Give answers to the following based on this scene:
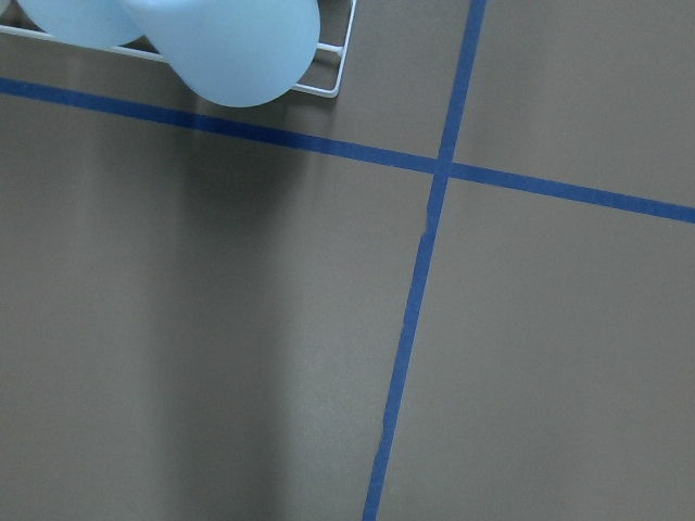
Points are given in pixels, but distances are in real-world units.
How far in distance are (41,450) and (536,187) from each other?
0.39 metres

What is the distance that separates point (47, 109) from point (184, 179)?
0.322ft

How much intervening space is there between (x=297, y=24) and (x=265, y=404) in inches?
9.73

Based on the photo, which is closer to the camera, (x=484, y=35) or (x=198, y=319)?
(x=484, y=35)

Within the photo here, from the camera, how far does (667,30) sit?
12.45 inches

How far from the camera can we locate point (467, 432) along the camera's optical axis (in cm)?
35.2

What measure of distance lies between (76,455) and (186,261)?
0.535 feet

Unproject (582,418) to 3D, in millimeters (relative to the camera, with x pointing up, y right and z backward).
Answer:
(-112, 163, -350)

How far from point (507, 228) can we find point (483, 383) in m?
0.11

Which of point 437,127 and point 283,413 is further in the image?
point 283,413

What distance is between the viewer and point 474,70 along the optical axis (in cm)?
32.0

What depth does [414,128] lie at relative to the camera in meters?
0.33

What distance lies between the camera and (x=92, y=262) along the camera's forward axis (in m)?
0.34

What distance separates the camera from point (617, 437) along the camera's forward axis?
352mm

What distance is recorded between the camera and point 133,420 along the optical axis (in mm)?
352

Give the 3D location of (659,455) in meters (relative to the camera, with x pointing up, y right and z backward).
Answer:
(-0.139, 0.220, -0.354)

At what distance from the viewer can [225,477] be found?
14.07 inches

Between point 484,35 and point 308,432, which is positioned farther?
point 308,432

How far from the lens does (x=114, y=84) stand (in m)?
0.32

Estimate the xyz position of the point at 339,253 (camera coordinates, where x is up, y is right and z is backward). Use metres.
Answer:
(0.004, -0.006, -0.336)

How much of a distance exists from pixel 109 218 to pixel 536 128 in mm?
287
